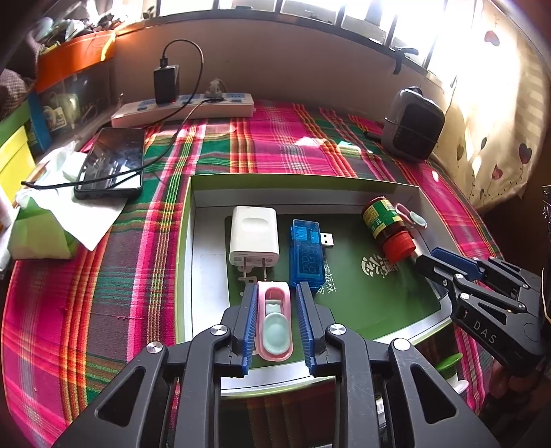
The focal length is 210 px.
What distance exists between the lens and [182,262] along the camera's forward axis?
0.113 meters

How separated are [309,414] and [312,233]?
4.99 inches

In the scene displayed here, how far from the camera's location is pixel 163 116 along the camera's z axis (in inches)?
10.65

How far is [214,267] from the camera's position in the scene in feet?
0.469

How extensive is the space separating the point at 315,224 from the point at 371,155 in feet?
0.722

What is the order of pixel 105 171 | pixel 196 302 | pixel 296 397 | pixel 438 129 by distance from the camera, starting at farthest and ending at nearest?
pixel 438 129
pixel 105 171
pixel 196 302
pixel 296 397

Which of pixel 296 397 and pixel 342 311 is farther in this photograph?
pixel 342 311

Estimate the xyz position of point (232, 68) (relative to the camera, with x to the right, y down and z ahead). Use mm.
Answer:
(-92, -365, 356)

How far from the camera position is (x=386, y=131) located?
31.4 cm

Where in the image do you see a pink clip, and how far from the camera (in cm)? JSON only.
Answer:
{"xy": [274, 324], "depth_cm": 10.4}

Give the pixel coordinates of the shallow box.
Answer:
(193,221)

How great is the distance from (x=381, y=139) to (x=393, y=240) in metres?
0.276

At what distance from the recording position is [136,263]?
0.134 meters

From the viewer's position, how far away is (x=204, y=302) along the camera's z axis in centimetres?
12.6

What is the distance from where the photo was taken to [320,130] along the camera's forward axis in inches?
12.97

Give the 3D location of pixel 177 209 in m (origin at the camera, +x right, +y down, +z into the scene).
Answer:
(-0.086, -0.022, 0.172)

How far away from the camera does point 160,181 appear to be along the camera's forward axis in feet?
0.621

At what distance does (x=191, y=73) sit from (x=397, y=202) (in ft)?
1.570

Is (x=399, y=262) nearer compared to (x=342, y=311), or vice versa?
(x=342, y=311)

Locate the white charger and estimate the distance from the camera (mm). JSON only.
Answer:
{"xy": [253, 234], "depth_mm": 141}
